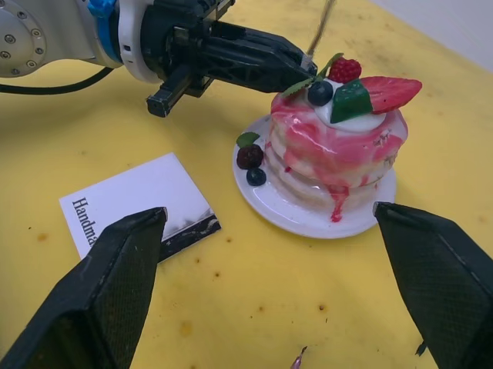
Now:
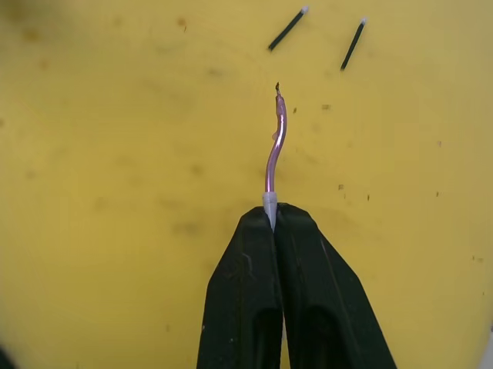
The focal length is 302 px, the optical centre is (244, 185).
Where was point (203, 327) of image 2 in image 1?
on the gripper
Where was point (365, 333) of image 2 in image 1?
on the gripper
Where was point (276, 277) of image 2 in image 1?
on the gripper
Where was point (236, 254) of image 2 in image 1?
on the gripper
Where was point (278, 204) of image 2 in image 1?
on the gripper
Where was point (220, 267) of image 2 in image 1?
on the gripper
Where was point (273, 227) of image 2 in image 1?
on the gripper
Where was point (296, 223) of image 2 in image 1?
on the gripper
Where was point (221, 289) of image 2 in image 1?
on the gripper
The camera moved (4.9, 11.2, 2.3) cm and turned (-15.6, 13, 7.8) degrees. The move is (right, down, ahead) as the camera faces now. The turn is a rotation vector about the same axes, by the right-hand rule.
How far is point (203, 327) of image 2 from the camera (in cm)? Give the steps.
Match in image 1: it moves with the camera, so can't triangulate
Depth ≈ 5.8 cm
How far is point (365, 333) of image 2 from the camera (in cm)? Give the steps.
Match in image 1: it moves with the camera, so can't triangulate
Depth ≈ 5.8 cm
